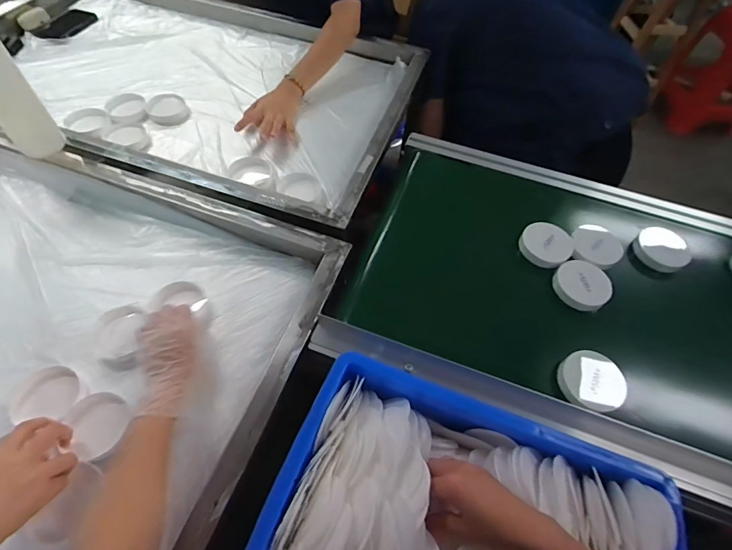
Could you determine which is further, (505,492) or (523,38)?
(523,38)

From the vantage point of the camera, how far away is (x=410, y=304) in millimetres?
1153

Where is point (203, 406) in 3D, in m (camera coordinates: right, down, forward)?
(-0.204, 0.165, 0.488)

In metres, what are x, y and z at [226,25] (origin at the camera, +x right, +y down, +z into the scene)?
(-0.363, -0.649, 1.014)

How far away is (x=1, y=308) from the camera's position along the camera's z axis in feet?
1.845

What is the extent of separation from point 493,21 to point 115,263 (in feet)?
3.070

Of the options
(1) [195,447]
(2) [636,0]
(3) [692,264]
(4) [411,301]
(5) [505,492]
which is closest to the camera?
(5) [505,492]

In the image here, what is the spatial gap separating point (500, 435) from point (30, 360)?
628mm

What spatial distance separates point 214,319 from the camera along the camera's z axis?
57.2 cm

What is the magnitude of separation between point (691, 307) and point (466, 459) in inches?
18.59

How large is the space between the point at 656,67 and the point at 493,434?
243.2cm

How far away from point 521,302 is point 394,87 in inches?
23.22

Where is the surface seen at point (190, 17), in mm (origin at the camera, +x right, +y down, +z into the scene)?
(-467, -686, 1035)

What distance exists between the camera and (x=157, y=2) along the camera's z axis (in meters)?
1.066

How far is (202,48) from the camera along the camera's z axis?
956mm

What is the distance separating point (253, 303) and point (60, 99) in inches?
26.21

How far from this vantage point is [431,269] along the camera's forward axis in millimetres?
1041

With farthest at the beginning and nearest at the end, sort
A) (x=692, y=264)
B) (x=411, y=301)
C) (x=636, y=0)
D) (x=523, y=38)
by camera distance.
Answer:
(x=636, y=0) → (x=411, y=301) → (x=523, y=38) → (x=692, y=264)

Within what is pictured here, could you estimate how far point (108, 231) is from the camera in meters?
0.643

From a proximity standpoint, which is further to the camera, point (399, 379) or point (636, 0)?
point (636, 0)

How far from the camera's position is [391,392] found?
1.586 feet

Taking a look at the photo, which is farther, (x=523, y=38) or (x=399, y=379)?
(x=523, y=38)

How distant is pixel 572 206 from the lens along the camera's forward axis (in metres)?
0.754
